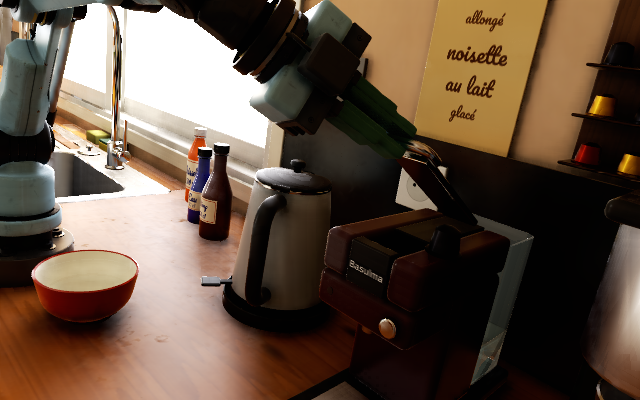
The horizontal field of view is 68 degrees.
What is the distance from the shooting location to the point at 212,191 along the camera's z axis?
977 mm

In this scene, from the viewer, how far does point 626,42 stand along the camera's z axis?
557 millimetres

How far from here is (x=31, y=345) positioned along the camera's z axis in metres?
0.606

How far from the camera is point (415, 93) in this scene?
2.649ft

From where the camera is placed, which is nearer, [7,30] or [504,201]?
[504,201]

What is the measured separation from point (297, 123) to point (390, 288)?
0.179m

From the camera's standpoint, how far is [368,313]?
0.466 metres

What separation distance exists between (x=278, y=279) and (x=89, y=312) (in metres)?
0.256

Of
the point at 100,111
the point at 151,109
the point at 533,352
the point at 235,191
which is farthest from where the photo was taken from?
the point at 100,111

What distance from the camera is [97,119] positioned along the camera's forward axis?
68.34 inches

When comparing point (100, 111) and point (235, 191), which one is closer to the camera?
point (235, 191)

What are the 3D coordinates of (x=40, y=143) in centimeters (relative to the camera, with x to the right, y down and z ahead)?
(-42.2, -8.5, 72.3)

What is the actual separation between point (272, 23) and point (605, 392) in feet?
1.286

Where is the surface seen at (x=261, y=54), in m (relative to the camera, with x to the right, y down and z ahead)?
(-0.043, -0.107, 0.351)

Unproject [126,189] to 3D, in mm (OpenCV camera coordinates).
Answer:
(-500, -27, 1239)

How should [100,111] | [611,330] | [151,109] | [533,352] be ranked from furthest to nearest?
1. [100,111]
2. [151,109]
3. [533,352]
4. [611,330]

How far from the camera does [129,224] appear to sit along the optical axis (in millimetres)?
1027

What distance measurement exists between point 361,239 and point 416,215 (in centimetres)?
13.3

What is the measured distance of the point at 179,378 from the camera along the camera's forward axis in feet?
1.930

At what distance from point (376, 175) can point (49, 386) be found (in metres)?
0.582

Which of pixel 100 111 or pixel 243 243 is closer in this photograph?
pixel 243 243

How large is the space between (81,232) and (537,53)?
0.869 metres

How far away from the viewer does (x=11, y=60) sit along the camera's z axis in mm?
616
